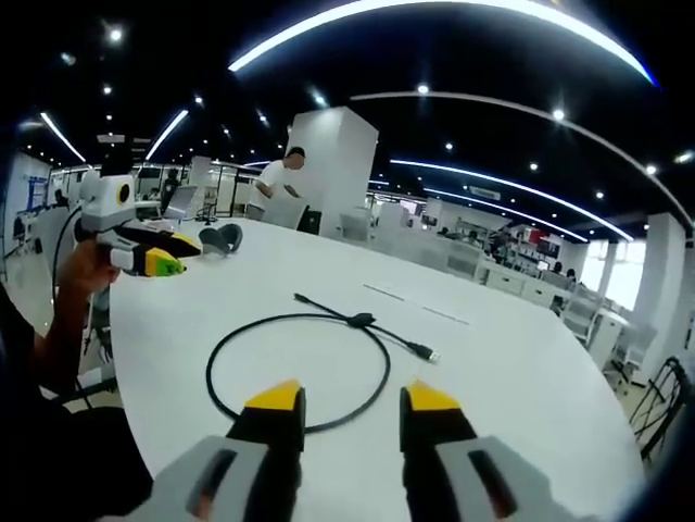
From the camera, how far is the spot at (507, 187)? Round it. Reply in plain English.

Close to 4.8 m.

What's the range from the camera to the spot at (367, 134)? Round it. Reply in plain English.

Estimated at 3.4 m.

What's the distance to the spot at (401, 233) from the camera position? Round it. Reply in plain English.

Maybe 1.3 m.

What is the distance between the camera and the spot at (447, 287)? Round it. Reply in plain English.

Maybe 0.8 m.

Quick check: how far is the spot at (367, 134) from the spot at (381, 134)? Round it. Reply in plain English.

I'd say 1.1 m.

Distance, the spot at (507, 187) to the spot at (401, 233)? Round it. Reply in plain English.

I get 5.7 m.

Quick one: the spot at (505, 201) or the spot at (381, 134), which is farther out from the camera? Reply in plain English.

The more distant is the spot at (505, 201).

